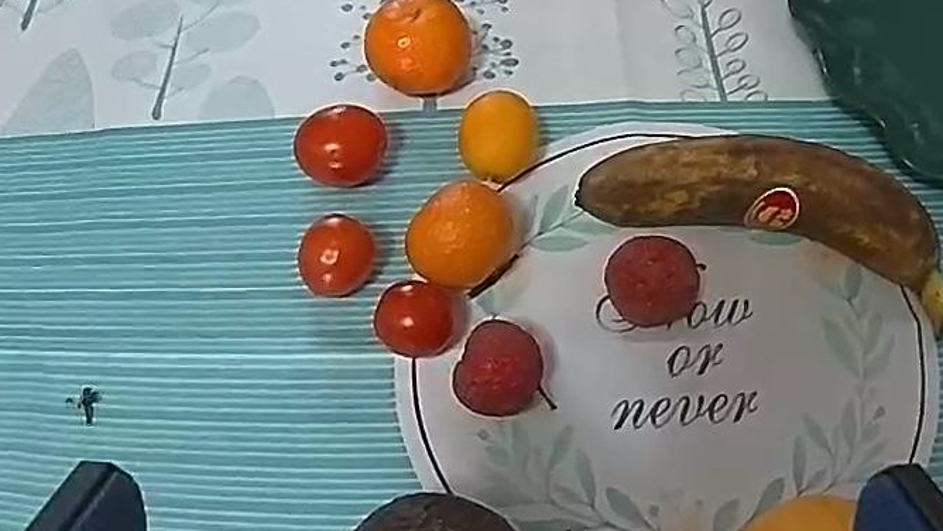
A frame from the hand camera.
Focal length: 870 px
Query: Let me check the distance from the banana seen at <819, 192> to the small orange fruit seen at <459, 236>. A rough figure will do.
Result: 134 mm or so.
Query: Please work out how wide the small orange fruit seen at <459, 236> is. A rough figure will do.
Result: The small orange fruit seen at <459, 236>: about 40 mm.
